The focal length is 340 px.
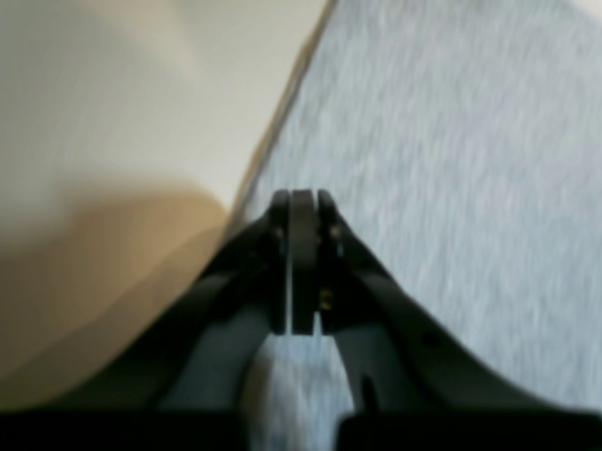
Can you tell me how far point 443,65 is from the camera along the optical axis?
8.31 inches

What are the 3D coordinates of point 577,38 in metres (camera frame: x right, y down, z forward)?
(0.206, -0.139, 0.252)

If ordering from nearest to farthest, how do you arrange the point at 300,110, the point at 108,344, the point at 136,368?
the point at 136,368
the point at 108,344
the point at 300,110

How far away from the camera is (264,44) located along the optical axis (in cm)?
18.6

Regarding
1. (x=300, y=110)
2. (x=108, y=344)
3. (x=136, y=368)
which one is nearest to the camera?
(x=136, y=368)

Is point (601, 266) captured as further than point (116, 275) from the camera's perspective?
Yes

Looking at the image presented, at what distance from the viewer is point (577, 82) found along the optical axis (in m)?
0.235

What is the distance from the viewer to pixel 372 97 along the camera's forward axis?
0.625ft

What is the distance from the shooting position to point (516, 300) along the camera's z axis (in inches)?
6.64

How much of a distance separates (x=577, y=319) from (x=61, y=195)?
0.250 meters

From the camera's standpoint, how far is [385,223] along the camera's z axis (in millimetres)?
166

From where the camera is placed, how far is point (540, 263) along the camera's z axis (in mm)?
179

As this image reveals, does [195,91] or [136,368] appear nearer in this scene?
[136,368]

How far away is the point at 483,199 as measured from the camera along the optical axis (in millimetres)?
184

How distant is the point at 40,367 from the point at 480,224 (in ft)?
0.664

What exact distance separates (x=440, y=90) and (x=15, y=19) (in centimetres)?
22.5

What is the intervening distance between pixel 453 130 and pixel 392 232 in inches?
3.09

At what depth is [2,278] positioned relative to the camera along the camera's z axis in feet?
0.408

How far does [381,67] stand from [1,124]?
0.621ft

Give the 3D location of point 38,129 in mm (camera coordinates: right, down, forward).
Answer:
(-113, -41, 145)

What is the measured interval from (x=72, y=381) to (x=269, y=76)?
161 millimetres

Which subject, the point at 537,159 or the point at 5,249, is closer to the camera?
the point at 5,249

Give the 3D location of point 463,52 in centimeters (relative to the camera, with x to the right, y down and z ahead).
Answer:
(10.4, -11.1, 21.9)
